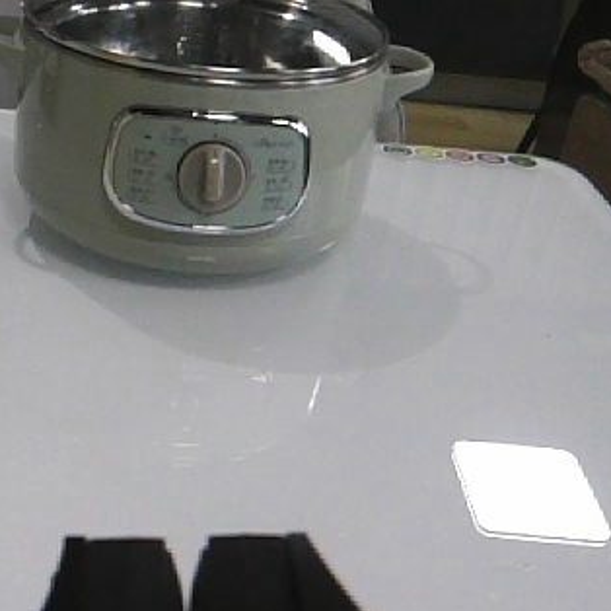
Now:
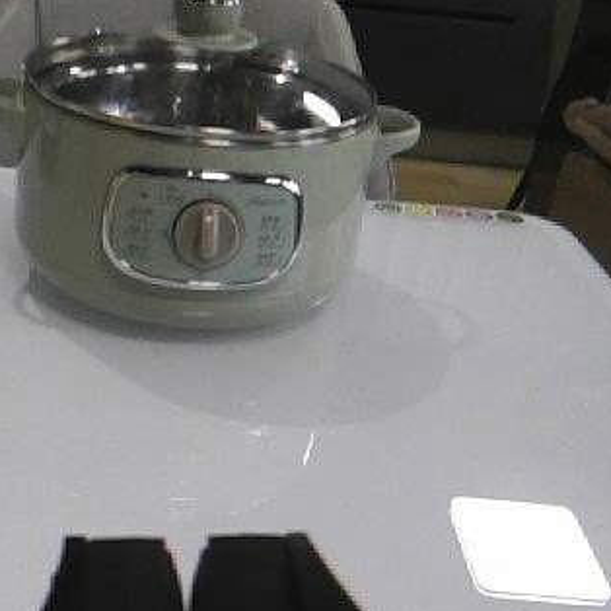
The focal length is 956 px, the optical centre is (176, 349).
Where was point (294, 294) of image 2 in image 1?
[302, 238]
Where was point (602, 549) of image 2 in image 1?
[610, 497]
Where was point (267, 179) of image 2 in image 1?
[275, 121]
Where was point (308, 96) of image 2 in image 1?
[317, 34]
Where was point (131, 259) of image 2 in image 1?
[133, 203]
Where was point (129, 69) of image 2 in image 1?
[131, 6]
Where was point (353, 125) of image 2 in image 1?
[363, 64]
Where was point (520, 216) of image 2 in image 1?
[532, 160]
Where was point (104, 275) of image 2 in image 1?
[106, 218]
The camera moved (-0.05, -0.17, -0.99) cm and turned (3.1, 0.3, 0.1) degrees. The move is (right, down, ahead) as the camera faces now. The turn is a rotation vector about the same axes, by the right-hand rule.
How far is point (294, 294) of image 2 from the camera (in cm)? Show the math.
Same point in image 1: (302, 238)
Lens distortion: small
With the camera's turn undone = (302, 238) rotated by (-3.1, -0.3, -0.1) degrees = (296, 290)
Parallax in y = 290 − 294 = -4 px, too small to triangulate
Estimated depth ≈ 61.4 cm
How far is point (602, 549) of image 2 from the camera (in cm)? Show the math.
Same point in image 1: (610, 497)
Lens distortion: small
With the camera's turn undone = (610, 497) rotated by (-3.1, -0.3, -0.1) degrees = (609, 549)
Parallax in x = 609 − 602 = 7 px, too small to triangulate
Estimated depth ≈ 48.3 cm
